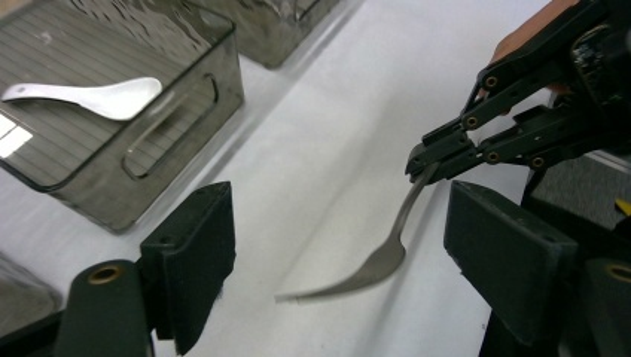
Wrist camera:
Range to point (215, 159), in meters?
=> Its depth is about 0.256 meters.
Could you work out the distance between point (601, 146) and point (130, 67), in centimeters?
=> 34.8 centimeters
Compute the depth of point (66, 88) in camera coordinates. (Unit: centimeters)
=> 25.7 centimeters, roughly.
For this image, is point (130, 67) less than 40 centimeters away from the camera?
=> yes
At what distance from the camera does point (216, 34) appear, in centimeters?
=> Estimated at 23.7 centimeters.
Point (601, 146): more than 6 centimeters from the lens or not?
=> yes
